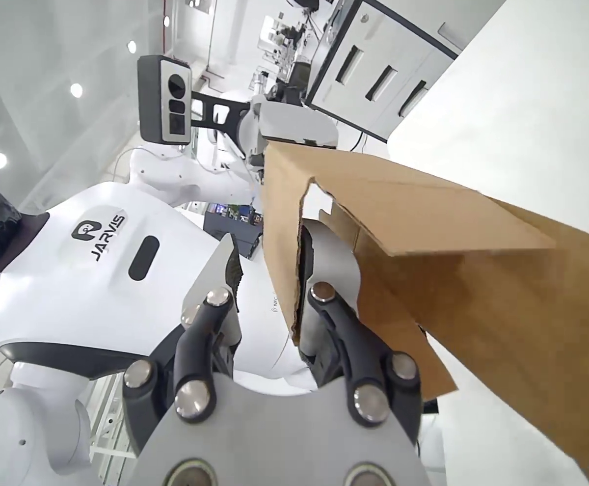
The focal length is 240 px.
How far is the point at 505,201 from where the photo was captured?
12.95 inches

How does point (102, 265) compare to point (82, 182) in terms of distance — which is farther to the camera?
point (82, 182)

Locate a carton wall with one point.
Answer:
(282, 244)

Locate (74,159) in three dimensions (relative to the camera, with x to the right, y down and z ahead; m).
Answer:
(-3.907, -1.471, 3.848)

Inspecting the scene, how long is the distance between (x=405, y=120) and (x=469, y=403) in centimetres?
62.8

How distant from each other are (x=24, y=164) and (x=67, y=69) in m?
1.56

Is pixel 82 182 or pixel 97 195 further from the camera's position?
pixel 82 182

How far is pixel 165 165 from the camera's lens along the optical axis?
17.64 inches

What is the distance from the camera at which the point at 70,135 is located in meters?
3.59

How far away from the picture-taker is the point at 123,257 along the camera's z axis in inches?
11.74

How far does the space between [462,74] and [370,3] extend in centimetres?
37.4

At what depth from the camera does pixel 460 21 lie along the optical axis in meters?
0.60

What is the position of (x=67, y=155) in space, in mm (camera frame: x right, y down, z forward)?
(-3868, -1477, 3663)

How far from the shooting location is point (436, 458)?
0.65m

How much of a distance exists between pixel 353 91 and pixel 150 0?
20.935ft

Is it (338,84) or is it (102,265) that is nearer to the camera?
(102,265)

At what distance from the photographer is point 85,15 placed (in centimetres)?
302.0

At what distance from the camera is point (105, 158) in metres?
4.59
